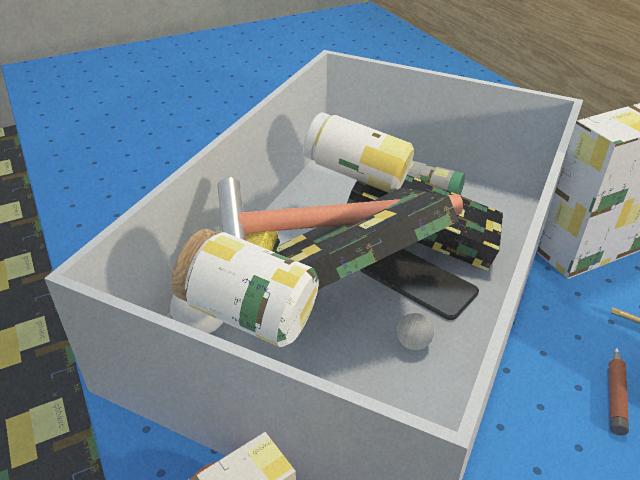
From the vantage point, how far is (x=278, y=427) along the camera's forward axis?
0.530m

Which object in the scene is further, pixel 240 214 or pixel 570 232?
pixel 570 232

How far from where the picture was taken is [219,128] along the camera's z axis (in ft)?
3.692

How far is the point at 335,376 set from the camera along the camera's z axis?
26.91 inches

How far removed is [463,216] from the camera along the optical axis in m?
0.823

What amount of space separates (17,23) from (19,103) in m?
1.562

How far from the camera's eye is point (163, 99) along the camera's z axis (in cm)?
121.6

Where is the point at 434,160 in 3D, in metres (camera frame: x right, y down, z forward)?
(0.188, -0.130, 0.997)

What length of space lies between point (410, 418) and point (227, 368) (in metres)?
0.159

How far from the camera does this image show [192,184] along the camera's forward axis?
0.725 meters

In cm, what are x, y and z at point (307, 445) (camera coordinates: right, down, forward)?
(-1.1, 17.8, 52.6)

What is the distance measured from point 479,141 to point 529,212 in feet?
0.436

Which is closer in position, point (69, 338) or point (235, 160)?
point (69, 338)

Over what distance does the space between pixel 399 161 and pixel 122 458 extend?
46.6 centimetres

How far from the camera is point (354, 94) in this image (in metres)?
0.991

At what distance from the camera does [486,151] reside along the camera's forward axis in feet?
3.102

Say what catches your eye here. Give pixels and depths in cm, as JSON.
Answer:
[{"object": "jar", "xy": [245, 286], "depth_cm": 53.6}, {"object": "phone", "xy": [423, 283], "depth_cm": 78.9}]

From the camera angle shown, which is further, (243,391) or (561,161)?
(561,161)
